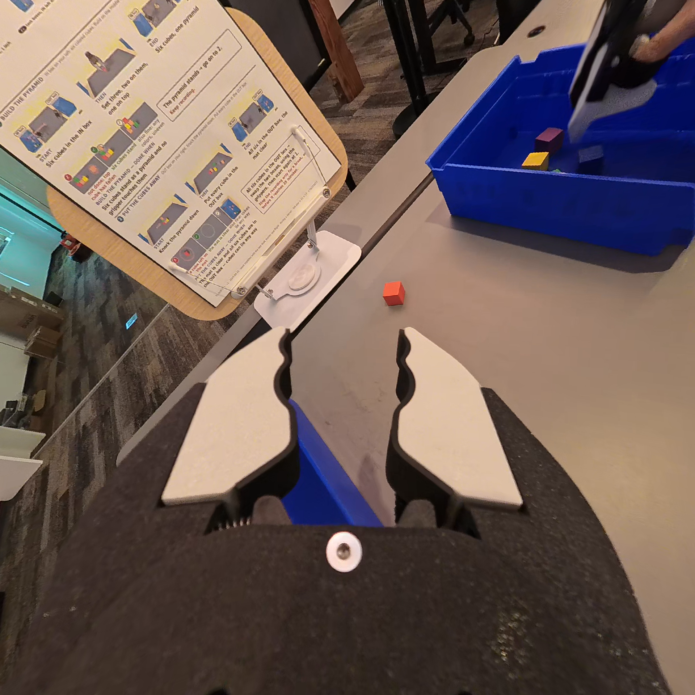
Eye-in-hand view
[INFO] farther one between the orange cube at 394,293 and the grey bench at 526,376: The orange cube.
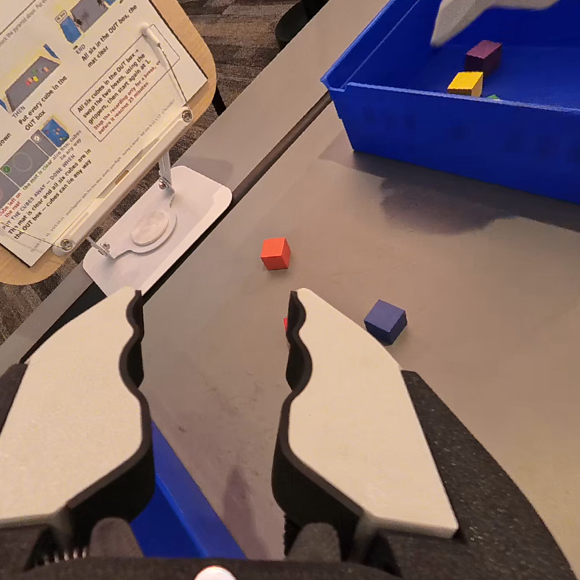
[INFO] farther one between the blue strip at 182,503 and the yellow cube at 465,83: The yellow cube.
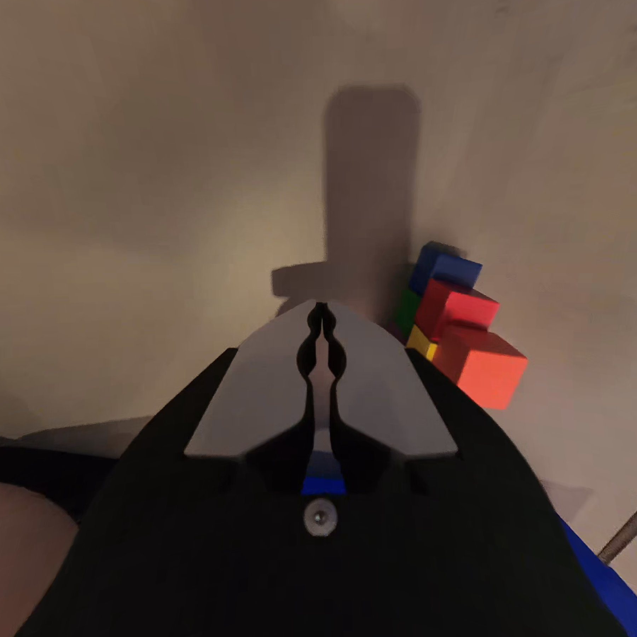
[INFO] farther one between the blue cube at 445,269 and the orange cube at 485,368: The blue cube.
